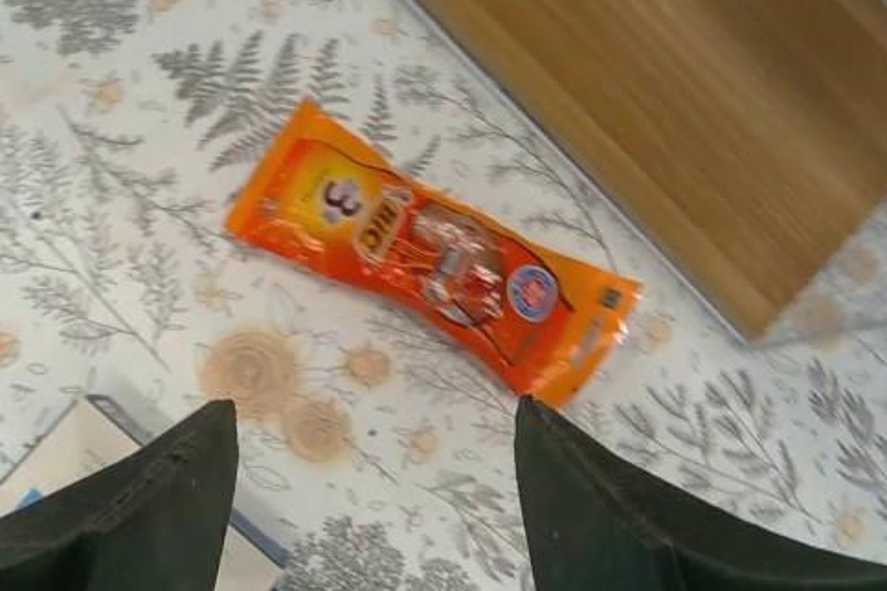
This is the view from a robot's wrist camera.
(1) Teleop check — nudging the hand 210 mm forward, would it still be short of the orange snack packet @ (538, 314)? Return a boolean.
Solution: False
(2) Measure the sideways offset of the orange snack packet @ (538, 314) from the jaws.
Solution: Right by 73 mm
(3) Estimate the distance from the camera to the box @ (94, 434).
Solution: About 295 mm
